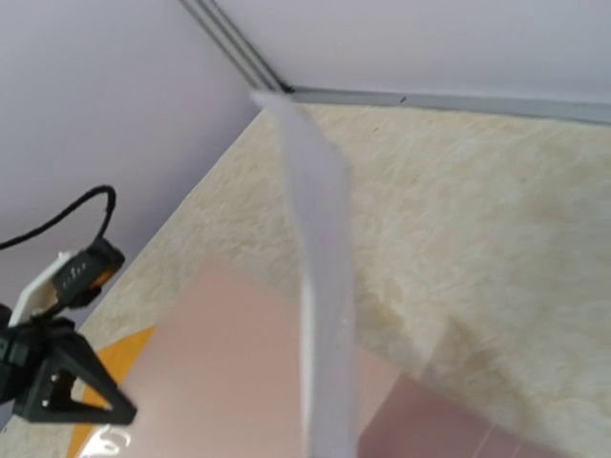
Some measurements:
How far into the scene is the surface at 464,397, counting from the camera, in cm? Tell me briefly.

Close to 29.1 cm.

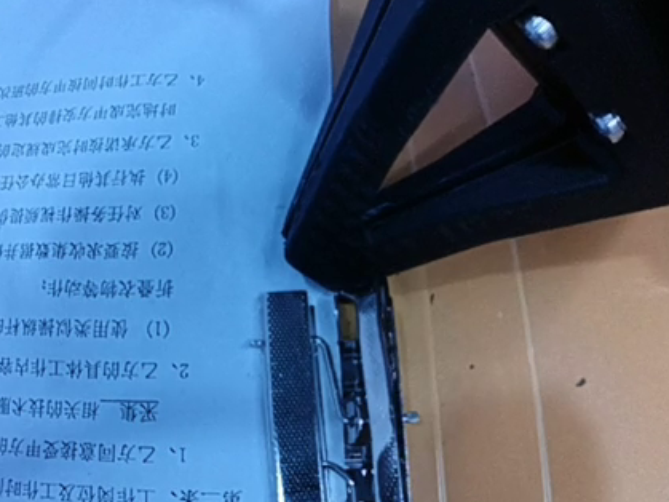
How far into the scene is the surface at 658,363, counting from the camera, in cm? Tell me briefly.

Close to 11.2 cm.

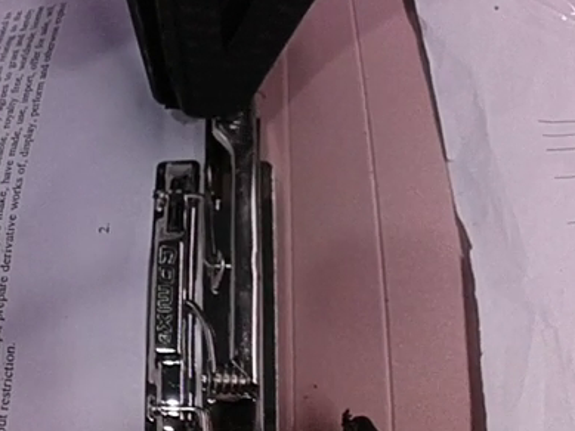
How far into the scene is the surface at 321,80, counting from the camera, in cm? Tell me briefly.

Close to 13.9 cm.

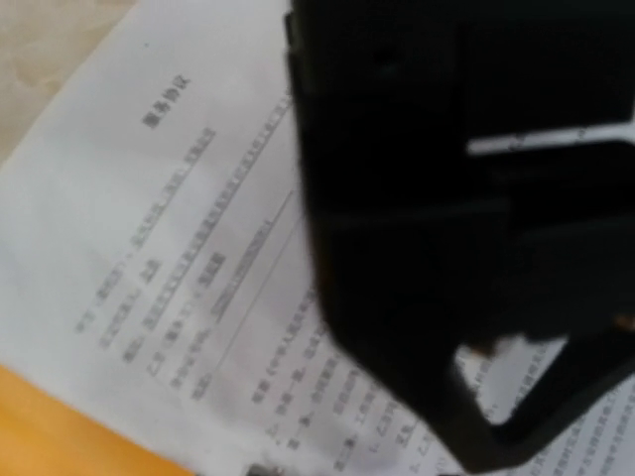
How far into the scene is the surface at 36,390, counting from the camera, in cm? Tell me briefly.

Close to 15.0 cm.

